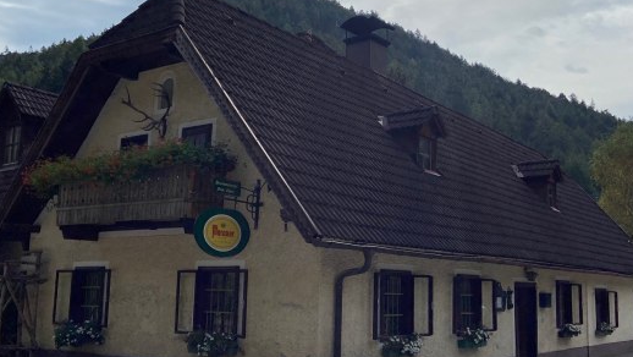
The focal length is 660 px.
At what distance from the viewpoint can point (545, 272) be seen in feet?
57.8

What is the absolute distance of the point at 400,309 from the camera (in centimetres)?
1282

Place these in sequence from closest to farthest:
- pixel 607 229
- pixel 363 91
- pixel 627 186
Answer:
pixel 363 91, pixel 607 229, pixel 627 186

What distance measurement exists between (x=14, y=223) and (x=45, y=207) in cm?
79

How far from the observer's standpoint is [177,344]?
1309cm

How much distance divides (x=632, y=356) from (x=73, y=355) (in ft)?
56.2

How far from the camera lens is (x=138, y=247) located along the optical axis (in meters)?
14.4

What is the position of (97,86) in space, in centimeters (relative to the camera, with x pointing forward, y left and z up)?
(1527, 492, 207)

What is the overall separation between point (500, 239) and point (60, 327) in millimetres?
10256

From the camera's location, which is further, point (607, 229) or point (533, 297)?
point (607, 229)

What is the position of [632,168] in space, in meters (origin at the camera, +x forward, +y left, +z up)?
(47.19, -23.03, 0.77)

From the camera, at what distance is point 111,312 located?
14622 mm

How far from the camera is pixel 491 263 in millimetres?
14985

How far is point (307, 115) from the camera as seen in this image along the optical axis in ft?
44.7

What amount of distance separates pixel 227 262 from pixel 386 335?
329 cm

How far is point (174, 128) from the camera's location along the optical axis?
14.0 meters

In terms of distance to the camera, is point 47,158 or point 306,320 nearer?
point 306,320

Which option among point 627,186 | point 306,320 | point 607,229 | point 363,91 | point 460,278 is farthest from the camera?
point 627,186

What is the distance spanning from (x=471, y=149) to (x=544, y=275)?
432 centimetres

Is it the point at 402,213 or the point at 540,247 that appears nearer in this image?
the point at 402,213

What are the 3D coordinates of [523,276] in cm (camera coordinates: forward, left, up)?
(1668, -532, -252)

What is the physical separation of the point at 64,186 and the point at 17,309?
152 inches

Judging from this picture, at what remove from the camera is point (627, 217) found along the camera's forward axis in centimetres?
4655
